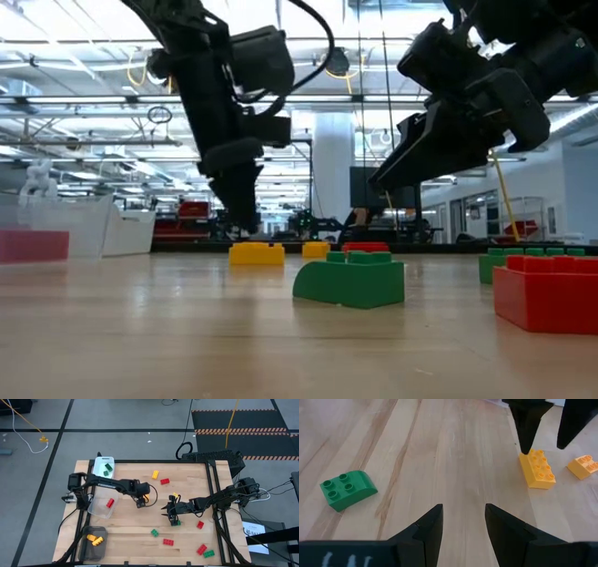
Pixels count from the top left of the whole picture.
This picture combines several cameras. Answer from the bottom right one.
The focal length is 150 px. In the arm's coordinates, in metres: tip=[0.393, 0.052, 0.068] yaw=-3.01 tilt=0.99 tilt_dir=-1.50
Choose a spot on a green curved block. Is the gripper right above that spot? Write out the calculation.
Green curved block: at (348, 489)
Going straight down, the gripper lands at: (454, 536)
Offset right in the picture ≈ -0.110 m
Offset up in the picture ≈ 0.036 m
Picture right, in the arm's axes = (cos(yaw), sin(yaw)) = (cos(-3.01), sin(-3.01)) = (-0.991, -0.131)
Picture up, in the arm's axes = (-sin(yaw), cos(yaw)) = (0.131, -0.991)
Move = offset right * picture right + offset up * picture up = -0.110 * (-0.991, -0.131) + 0.036 * (0.131, -0.991) = (0.114, -0.021) m
Target = tip + move = (0.393, 0.052) + (0.114, -0.021) = (0.507, 0.031) m
Distance to move = sqrt(0.114^2 + (-0.021)^2) = 0.116 m
Lined up (within 0.02 m)? 0.116 >= 0.02, so no
